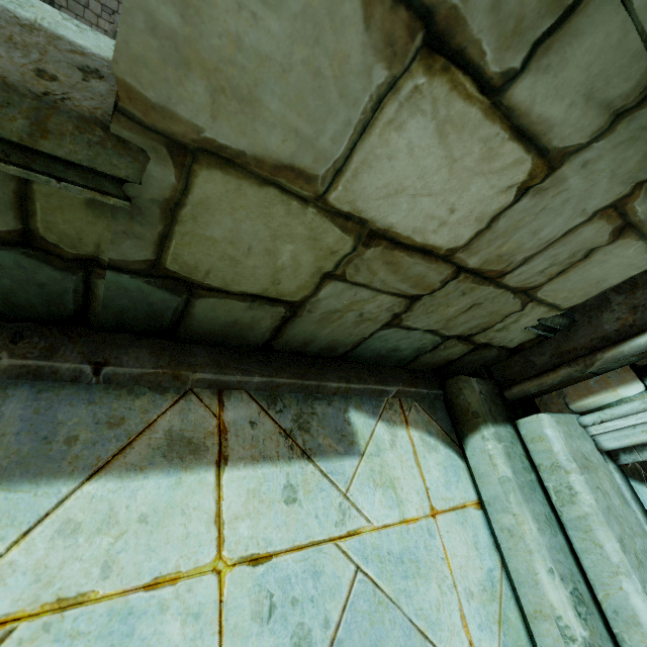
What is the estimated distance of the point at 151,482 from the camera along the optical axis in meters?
1.04

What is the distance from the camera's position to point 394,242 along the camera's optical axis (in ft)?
3.32

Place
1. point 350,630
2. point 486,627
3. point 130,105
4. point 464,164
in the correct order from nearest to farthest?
point 130,105 < point 464,164 < point 350,630 < point 486,627

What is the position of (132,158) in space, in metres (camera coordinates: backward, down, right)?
(-0.66, -0.34, -0.39)

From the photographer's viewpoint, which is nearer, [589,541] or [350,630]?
[350,630]

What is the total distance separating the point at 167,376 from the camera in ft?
3.96

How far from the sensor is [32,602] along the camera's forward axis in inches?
31.1

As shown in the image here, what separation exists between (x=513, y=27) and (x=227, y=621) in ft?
5.25

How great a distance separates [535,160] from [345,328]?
0.86 meters

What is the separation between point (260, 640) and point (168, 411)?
769 millimetres

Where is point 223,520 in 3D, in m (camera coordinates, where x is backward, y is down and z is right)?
(-1.10, 0.67, -0.34)

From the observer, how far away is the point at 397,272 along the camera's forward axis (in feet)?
3.70

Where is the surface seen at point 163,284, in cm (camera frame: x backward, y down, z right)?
(-99, -12, -49)

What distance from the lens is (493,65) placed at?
62 centimetres

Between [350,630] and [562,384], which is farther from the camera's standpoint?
[562,384]

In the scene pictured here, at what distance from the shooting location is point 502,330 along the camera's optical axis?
173cm

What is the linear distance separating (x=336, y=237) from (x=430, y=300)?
602 mm

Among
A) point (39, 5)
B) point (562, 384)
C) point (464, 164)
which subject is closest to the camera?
point (464, 164)

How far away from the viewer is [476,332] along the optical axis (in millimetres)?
1691

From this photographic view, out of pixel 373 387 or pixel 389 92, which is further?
pixel 373 387

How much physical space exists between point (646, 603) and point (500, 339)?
4.19 ft

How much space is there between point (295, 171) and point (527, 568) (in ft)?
6.49

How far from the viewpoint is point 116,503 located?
969 mm
